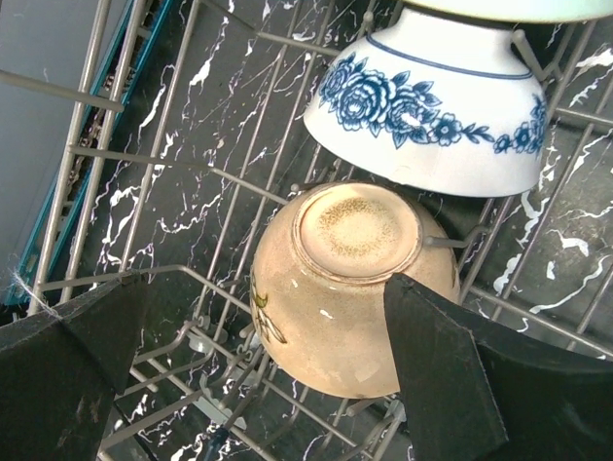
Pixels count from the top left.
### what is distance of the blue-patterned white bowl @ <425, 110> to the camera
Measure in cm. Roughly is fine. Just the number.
16

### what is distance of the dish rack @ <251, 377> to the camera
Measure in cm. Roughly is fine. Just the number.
37

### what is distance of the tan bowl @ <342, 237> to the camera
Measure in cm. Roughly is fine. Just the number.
19

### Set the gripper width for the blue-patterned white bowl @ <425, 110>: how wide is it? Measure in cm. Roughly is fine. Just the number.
7

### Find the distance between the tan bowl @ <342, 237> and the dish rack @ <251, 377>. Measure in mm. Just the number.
224

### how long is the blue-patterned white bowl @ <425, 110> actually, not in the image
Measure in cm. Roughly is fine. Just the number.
10

